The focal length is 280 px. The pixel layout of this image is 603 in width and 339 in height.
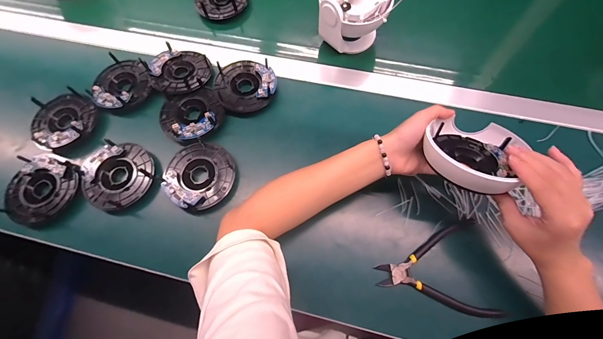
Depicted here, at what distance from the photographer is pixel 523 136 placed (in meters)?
0.440

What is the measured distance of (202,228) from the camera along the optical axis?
40.7 centimetres

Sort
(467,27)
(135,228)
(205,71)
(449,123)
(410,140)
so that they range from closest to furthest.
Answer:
(410,140)
(449,123)
(135,228)
(205,71)
(467,27)

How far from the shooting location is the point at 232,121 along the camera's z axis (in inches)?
17.91

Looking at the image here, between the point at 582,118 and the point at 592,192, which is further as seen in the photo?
the point at 582,118

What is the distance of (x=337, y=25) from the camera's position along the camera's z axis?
0.441m

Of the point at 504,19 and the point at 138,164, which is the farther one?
the point at 504,19

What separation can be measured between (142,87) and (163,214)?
0.726ft

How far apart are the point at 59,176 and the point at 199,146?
20.6cm

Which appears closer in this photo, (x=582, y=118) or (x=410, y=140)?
(x=410, y=140)

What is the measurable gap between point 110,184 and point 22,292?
63.6 centimetres

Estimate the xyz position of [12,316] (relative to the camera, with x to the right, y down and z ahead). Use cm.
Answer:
(-73.3, 37.2, 71.1)

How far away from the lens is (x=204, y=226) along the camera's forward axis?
0.408m

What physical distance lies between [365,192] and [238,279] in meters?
0.230

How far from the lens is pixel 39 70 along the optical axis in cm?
53.3

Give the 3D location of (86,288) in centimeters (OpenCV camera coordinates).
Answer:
(-78.8, 43.6, 103.0)

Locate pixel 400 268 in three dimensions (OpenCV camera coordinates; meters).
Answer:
(0.128, 0.128, 0.363)

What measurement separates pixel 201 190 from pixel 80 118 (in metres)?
0.245

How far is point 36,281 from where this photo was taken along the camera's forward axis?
78.1 cm

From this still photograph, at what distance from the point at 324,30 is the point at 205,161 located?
29.1 centimetres

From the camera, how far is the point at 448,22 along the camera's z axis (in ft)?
2.643

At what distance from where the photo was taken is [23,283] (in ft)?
2.446

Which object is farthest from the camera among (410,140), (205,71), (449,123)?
(205,71)
